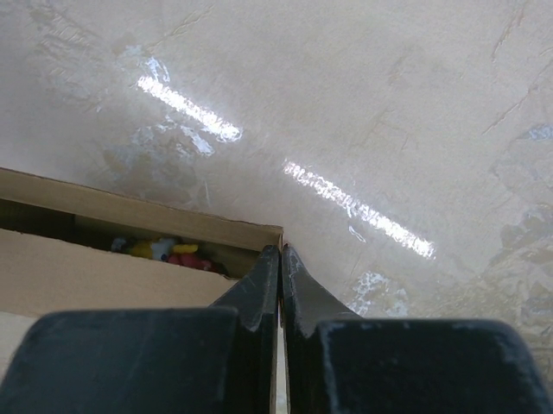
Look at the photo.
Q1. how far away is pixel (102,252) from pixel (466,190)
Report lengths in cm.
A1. 25.9 centimeters

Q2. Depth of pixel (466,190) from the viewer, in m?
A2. Looks like 0.266 meters.

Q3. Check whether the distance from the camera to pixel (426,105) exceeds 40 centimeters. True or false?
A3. false

